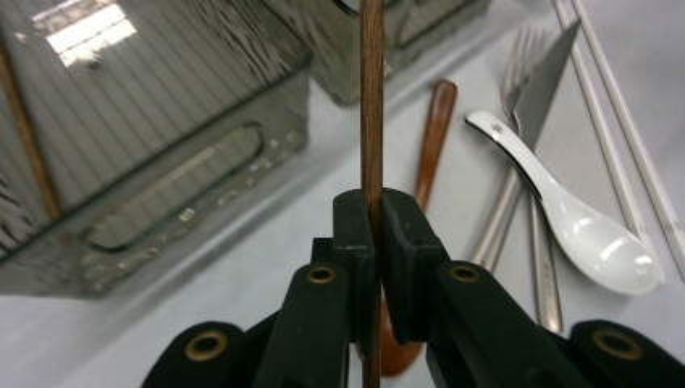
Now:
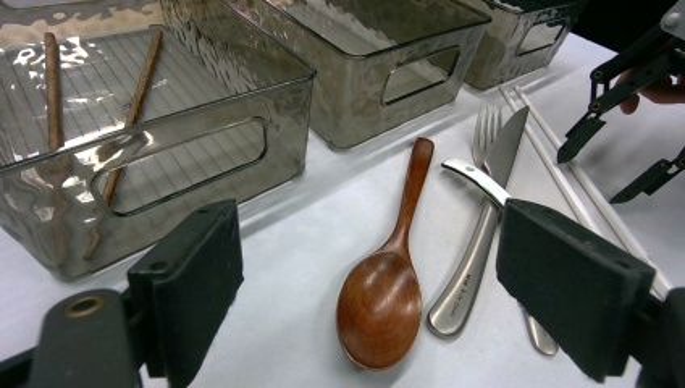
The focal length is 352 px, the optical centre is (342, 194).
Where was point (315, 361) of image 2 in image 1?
hidden
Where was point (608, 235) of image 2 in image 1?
[640, 196]
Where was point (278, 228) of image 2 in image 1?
[287, 216]
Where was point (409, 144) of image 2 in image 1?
[428, 87]
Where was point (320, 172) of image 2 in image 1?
[327, 137]
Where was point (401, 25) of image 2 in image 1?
out of view
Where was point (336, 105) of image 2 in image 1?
[341, 63]
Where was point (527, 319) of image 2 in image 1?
[537, 300]
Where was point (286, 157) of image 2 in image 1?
[287, 142]
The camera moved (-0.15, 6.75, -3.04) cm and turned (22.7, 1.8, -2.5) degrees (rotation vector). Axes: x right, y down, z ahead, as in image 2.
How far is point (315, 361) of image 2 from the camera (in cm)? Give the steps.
Same point in image 1: hidden, so can't triangulate
Depth: about 16.3 cm
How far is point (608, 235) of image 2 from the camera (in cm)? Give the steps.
Same point in image 1: (640, 196)
Lens distortion: small
Without the rotation = (640, 196) rotated by (-22.7, -1.8, 2.5) degrees = (644, 356)
Disparity in y = 356 - 235 = 121 px
Pixels from centre = 356 - 194 = 162 px
Depth = (focal length * move down - pixels from centre * move ahead) / disparity = (352 * 6.75 - 162 * (-3.04)) / 121 = (2376 - (-492.48)) / 121 = 2868.48 / 121 = 23.7 cm
